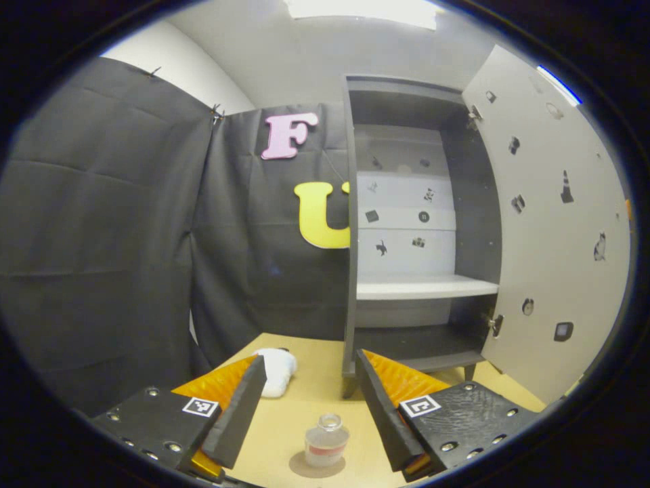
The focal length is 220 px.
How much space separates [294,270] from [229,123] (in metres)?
1.152

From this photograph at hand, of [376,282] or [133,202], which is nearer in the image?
[376,282]

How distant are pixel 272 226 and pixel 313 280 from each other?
0.342m

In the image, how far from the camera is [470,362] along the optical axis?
356 mm

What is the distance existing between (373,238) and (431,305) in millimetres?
336

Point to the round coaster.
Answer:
(315, 472)

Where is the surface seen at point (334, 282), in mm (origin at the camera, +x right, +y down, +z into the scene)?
(41, 192, 926)

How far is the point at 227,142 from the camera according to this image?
108.8cm

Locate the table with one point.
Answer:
(284, 420)

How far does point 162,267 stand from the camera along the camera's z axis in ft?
2.558

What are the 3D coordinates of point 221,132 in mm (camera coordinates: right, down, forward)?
(-651, -821, 1102)

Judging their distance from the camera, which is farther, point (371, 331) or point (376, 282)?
point (371, 331)

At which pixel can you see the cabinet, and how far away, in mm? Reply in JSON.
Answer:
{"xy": [420, 230], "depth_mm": 704}

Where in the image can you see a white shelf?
[425,287]

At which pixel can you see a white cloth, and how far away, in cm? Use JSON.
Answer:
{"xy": [277, 369], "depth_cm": 46.6}

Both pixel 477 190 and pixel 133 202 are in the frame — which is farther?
pixel 133 202

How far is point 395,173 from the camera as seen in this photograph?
2.397ft

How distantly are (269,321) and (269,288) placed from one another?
19.3cm

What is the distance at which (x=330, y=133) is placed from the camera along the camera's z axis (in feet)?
3.352

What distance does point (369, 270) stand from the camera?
28.37 inches

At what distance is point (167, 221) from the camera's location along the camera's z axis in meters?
0.828

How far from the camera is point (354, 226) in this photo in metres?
0.408
